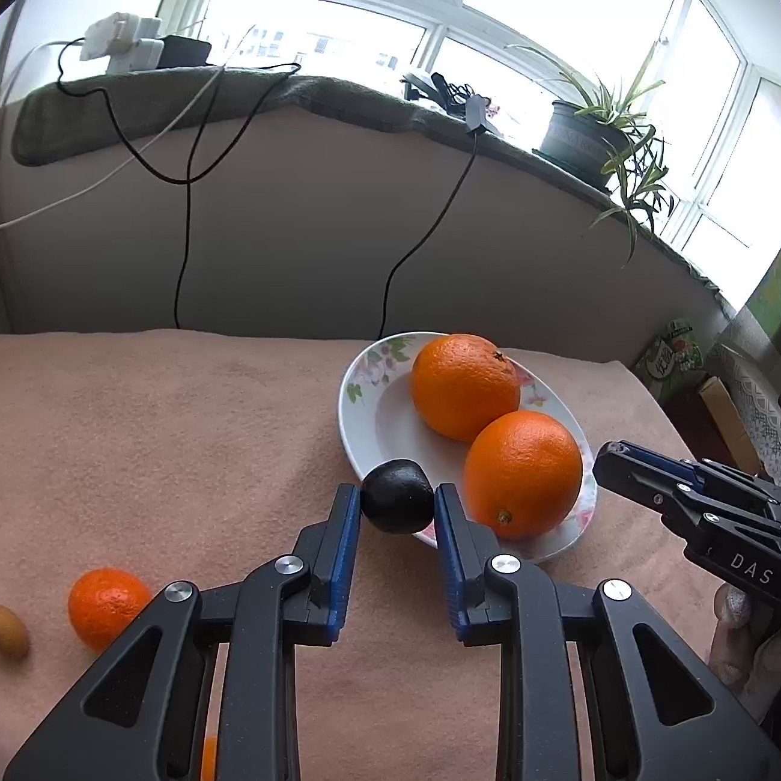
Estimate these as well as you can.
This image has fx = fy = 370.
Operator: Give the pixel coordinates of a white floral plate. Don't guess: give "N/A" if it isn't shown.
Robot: column 366, row 415
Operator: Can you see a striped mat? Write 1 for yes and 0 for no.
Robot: 0
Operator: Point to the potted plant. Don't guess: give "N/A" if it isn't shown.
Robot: column 590, row 136
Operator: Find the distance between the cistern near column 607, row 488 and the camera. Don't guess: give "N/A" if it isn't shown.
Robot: N/A
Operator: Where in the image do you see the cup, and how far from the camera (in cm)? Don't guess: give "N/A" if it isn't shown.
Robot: N/A
